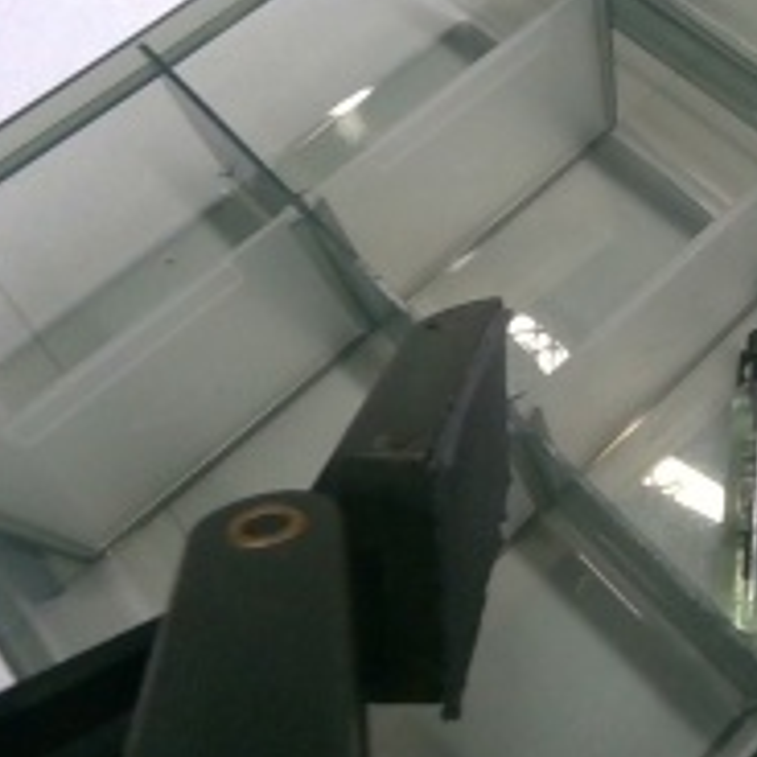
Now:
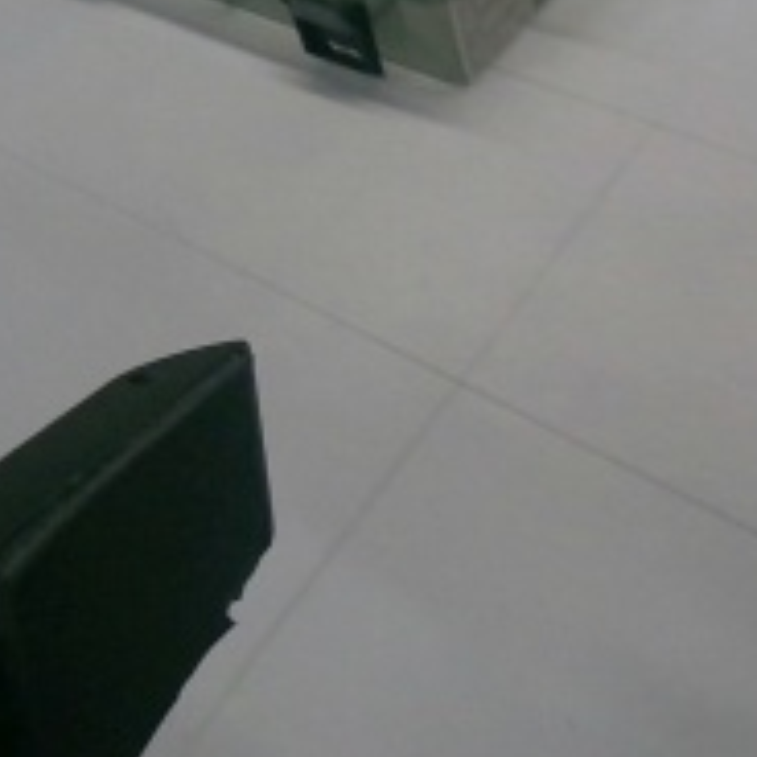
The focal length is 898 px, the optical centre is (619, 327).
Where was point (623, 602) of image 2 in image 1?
out of view
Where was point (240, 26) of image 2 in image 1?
out of view
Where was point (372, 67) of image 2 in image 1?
out of view
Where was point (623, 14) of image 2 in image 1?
out of view
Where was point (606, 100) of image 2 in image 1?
out of view
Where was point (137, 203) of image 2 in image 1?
out of view
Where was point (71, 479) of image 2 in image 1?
on the gripper
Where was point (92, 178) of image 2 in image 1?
out of view
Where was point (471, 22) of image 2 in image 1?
out of view
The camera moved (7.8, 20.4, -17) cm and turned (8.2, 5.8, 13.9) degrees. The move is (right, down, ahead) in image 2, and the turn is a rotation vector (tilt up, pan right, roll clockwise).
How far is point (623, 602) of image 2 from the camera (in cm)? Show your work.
In image 1: out of view, so can't triangulate
Depth by eye ≈ 17.8 cm
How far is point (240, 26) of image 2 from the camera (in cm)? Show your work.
In image 1: out of view, so can't triangulate
Depth by eye ≈ 28.5 cm
